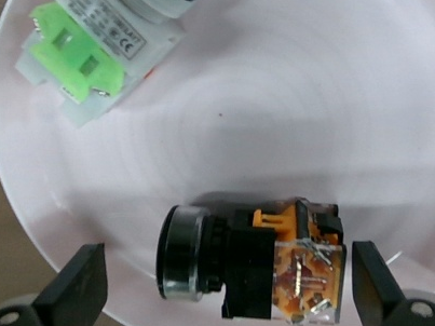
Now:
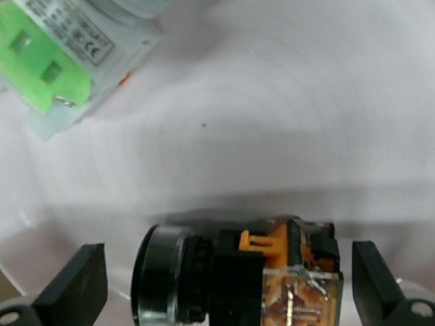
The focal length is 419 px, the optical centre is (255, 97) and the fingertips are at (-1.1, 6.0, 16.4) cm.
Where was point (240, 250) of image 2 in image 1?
[254, 226]
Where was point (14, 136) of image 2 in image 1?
[48, 124]
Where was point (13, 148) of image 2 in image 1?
[47, 135]
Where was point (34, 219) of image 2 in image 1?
[64, 201]
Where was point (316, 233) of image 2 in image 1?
[322, 213]
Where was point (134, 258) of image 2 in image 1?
[158, 235]
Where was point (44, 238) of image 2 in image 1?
[73, 218]
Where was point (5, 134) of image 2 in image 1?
[41, 122]
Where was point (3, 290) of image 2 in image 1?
[38, 266]
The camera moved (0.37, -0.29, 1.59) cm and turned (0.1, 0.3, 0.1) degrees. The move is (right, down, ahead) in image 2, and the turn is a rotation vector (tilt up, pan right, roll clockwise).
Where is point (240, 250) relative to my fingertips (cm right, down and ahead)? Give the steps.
Match in image 1: (254, 226)
Lens distortion: small
With the camera's turn undone = (254, 226) rotated by (-0.1, -0.3, -0.1) degrees = (252, 227)
Shift in y = 227 - 250 = -23 px
Pixels from centre = 227 - 97 = 130 px
Depth = (focal length * move down - pixels from centre * move ahead) / shift = (419 * (-0.29) - 130 * 1.59) / (-23) = (-121.51 - 206.7) / (-23) = -328.21 / (-23) = 14.3 cm
Right of the camera = (x - centre x) * depth / focal length = (240 - 255) * 14.3 / 419 = -0.5 cm
Down from the camera = (y - centre y) * depth / focal length = (250 - 97) * 14.3 / 419 = 5.2 cm
From the fingertips = (right, down, depth) - fingertips = (-0.5, 5.2, 14.3) - (-1.1, 6.0, 16.4) = (0.6, -0.8, -2.1) cm
If I closed now, would that point be between the fingertips? yes
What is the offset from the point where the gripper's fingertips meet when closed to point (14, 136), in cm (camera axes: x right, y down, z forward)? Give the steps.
Match in image 1: (48, 124)
Lens distortion: small
With the camera's turn undone = (48, 124) rotated by (-0.1, -0.3, -0.1) degrees = (45, 125)
Shift in x = 45 - 14 = 31 px
Pixels from centre = 45 - 255 = -210 px
Depth = (focal length * move right - pixels from centre * move ahead) / shift = (419 * 0.37 - (-210) * 1.59) / 31 = (155.03 - (-333.9)) / 31 = 488.93 / 31 = 15.8 cm
Right of the camera = (x - centre x) * depth / focal length = (14 - 255) * 15.8 / 419 = -9.1 cm
Down from the camera = (y - centre y) * depth / focal length = (136 - 97) * 15.8 / 419 = 1.5 cm
From the fingertips = (right, down, depth) - fingertips = (-9.1, 1.5, 15.8) - (-1.1, 6.0, 16.4) = (-8.0, -4.5, -0.6) cm
If I closed now, would that point be between the fingertips? no
